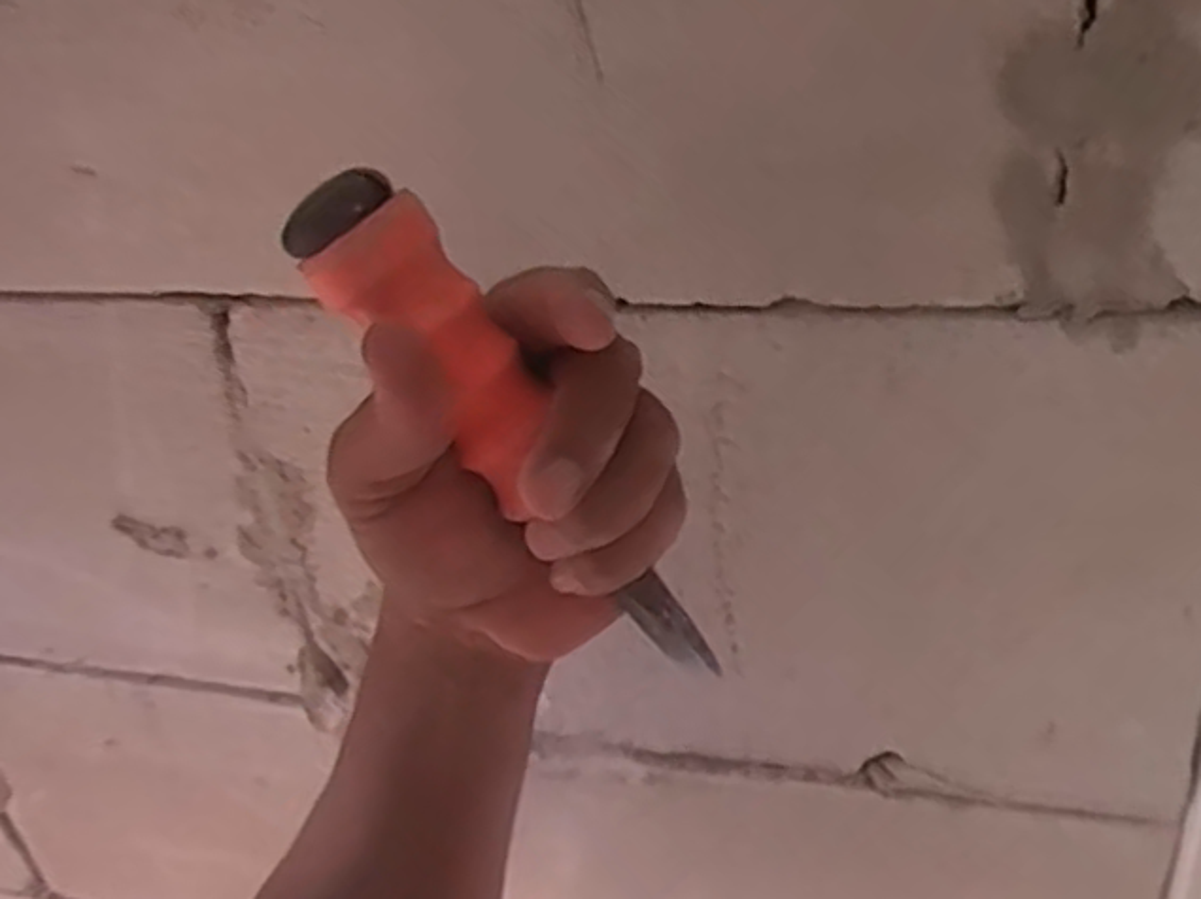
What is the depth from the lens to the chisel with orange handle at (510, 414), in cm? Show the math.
Opposite edges: (339, 171), (679, 663)
Physical span across the view ≈ 15.9 cm
Span in the image = √((679 − 339)² + (663 − 171)²) = 598 px
Focal length ≈ 1060 px
Distance from the camera = focal length × physical span ÷ span in the image = 1060 × 15.9 ÷ 598 = 28.2 cm
